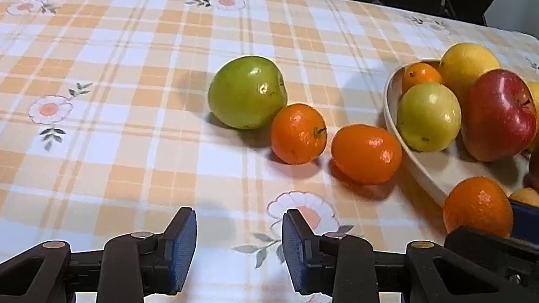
Could a parallel gripper set to 2 cm close around the green apple at 246,92? Answer yes or no. no
Measure the straight-line distance from the red apple at 500,116 to the green apple at 246,92. roughly 16.7 cm
Give the depth of the red apple at 500,116 relative to the camera. roughly 22.1 cm
Depth reading at the green apple at 246,92? roughly 23.3 cm
